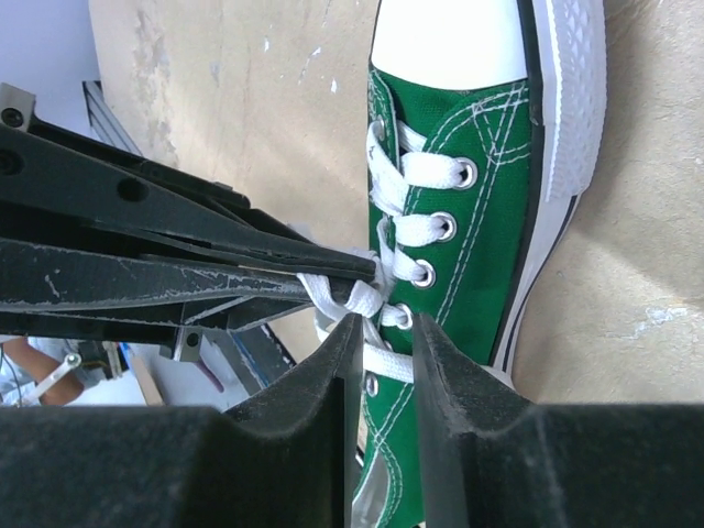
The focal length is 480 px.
Query: Work out how far the point at (684, 243) is from the camera's viewpoint. (Unit: centimetres)
Result: 13.6 cm from the camera.
Query: Work out how far the point at (605, 169) is from the camera's viewpoint. (Unit: centimetres)
Result: 15.0 cm from the camera.
Query: Work out how far the point at (55, 418) is from the camera's viewpoint. (Unit: centimetres)
Result: 3.6 cm from the camera.
Query: Work out how far the point at (466, 321) is from the camera's viewpoint. (Unit: centimetres)
Result: 15.9 cm from the camera.
Query: Work out how far the point at (411, 487) is from the camera's viewpoint. (Unit: centimetres)
Result: 18.8 cm from the camera.
Query: Work out how far the point at (605, 234) is from the camera's viewpoint. (Unit: centimetres)
Result: 15.5 cm from the camera.
Query: Let me know the depth of the point at (24, 266). (Unit: centimetres)
Result: I'd estimate 14.8 cm.
